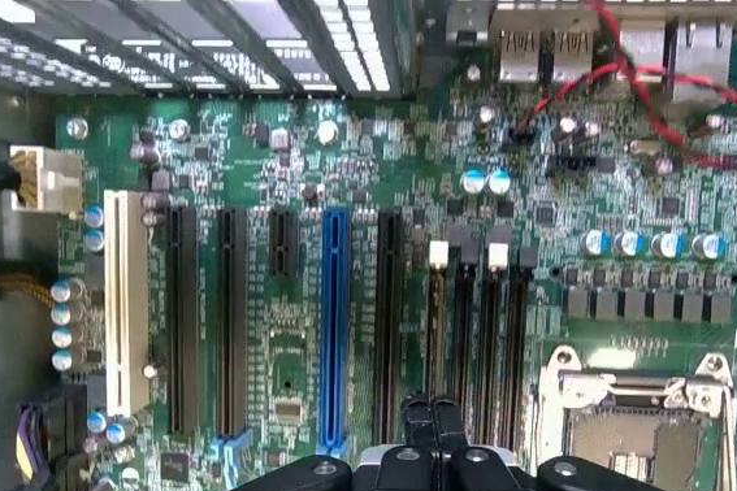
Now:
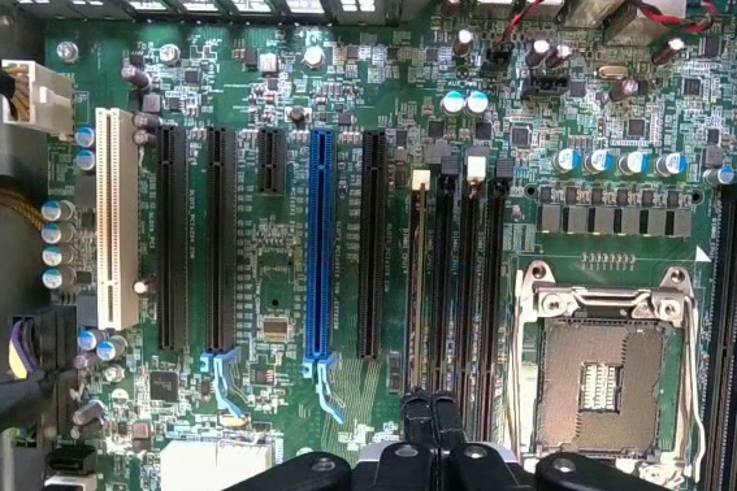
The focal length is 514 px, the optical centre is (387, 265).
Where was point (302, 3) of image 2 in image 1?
[313, 76]
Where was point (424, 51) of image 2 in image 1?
[442, 126]
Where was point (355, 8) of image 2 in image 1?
[368, 85]
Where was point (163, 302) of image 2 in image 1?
[173, 383]
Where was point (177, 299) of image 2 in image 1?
[187, 381]
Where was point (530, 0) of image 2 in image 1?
[556, 79]
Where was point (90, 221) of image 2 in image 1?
[100, 300]
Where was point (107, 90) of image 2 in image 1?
[116, 167]
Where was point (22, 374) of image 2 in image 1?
[28, 472]
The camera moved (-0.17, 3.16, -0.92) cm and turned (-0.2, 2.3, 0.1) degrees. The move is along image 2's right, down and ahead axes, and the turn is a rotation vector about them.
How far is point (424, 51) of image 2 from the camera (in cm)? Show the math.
Match in image 1: (442, 126)
Lens distortion: small
With the camera's turn undone = (442, 126) rotated by (0.2, -2.3, -0.1) degrees = (421, 124)
Disparity in y = 124 - 51 = 73 px
Pixels from centre = 124 - 265 = -141 px
Depth = (focal length * move down - pixels from centre * move ahead) / disparity = (514 * 3.16 - (-141) * (-0.92)) / 73 = (1624.24 - 129.72) / 73 = 1494.52 / 73 = 20.5 cm
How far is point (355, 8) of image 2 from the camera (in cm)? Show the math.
Match in image 1: (368, 85)
Lens distortion: small
With the camera's turn undone = (368, 85) rotated by (0.2, -2.3, -0.1) degrees = (347, 83)
Disparity in y = 83 - 8 = 75 px
Pixels from centre = 83 - 265 = -182 px
Depth = (focal length * move down - pixels from centre * move ahead) / disparity = (514 * 3.16 - (-182) * (-0.92)) / 75 = (1624.24 - 167.44) / 75 = 1456.8 / 75 = 19.4 cm
